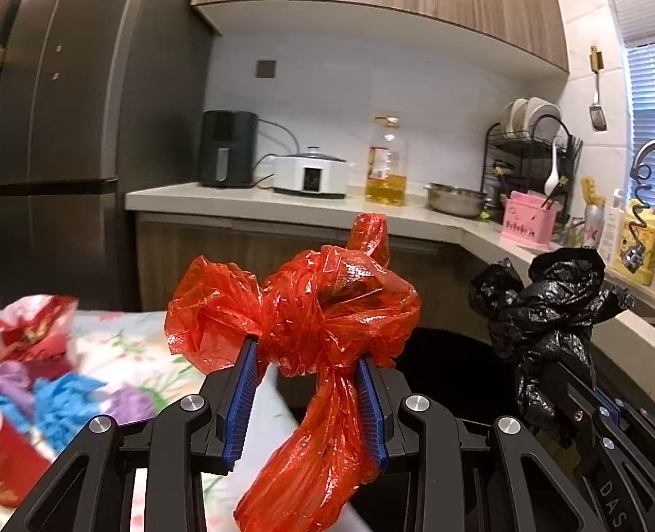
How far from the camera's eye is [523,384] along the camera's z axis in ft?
0.471

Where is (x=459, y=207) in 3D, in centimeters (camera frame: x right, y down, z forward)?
(51.2, -22.6, 112.8)

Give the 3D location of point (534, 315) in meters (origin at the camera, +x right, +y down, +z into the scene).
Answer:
(0.119, 0.028, 0.150)

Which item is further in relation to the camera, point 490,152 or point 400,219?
point 490,152

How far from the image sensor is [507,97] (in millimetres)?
1207

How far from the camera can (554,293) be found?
14.7 centimetres

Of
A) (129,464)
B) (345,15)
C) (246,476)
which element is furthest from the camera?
(345,15)

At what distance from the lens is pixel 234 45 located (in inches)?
45.06

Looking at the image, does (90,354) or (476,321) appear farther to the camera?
(476,321)

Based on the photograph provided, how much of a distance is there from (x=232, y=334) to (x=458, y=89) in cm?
153.9

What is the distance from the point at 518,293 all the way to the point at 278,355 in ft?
0.502

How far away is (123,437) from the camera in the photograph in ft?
0.200

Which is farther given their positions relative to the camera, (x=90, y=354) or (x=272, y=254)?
(x=272, y=254)

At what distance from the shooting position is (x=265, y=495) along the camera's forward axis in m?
0.089

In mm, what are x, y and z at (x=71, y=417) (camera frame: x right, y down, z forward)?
(-229, 139, 188)

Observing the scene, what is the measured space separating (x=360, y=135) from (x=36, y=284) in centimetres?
143.0

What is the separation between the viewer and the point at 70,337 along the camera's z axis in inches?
10.14

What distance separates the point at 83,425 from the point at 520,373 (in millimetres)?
342

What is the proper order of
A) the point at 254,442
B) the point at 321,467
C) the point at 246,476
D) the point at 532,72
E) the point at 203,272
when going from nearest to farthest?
1. the point at 321,467
2. the point at 203,272
3. the point at 246,476
4. the point at 254,442
5. the point at 532,72

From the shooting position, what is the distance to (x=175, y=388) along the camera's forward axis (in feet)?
1.074

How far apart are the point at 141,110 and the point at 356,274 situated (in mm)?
1003

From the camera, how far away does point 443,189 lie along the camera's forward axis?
1149 millimetres

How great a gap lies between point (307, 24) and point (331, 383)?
1.401 metres
